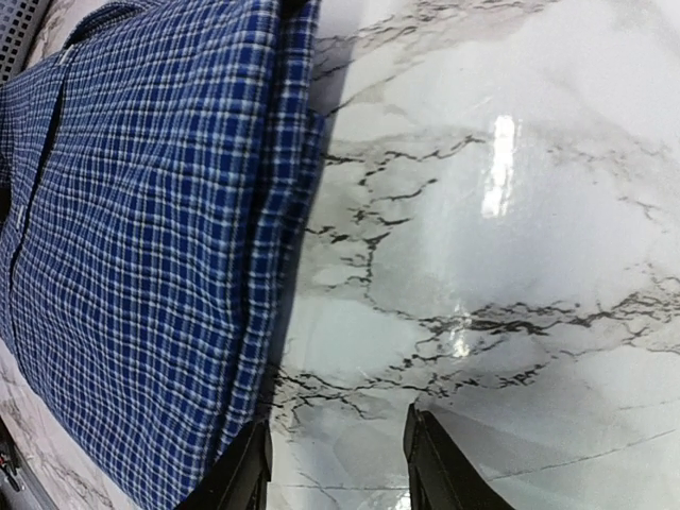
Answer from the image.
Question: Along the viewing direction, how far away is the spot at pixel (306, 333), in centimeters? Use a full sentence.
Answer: The depth at the spot at pixel (306, 333) is 11cm.

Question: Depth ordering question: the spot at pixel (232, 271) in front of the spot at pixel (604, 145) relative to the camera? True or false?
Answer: False

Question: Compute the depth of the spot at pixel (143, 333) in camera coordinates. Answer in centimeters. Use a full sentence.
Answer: From the viewpoint of this photo, the spot at pixel (143, 333) is 13cm away.

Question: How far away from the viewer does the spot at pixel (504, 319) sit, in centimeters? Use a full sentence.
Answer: From the lens, the spot at pixel (504, 319) is about 9cm away.

